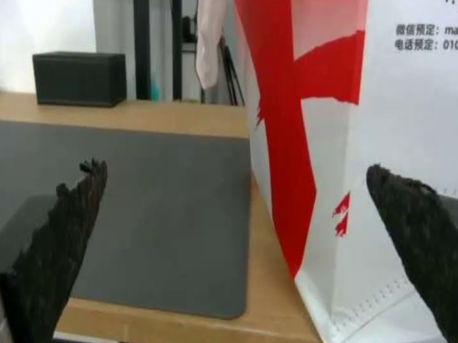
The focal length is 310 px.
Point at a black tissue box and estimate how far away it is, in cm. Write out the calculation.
Position in the image: (69, 78)
Edge pixels: (34, 77), (125, 80)
Size in pixels = sqrt((125 - 34)^2 + (80 - 77)^2) = 91 px
True size: about 22.8 cm
Distance from the camera = focal length * true size / size in pixels = 310 * 22.8 / 91 = 77.7 cm
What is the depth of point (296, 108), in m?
0.217
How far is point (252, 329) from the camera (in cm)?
25.8
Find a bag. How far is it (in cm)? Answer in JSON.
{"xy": [378, 48], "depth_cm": 18.5}
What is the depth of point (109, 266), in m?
0.307
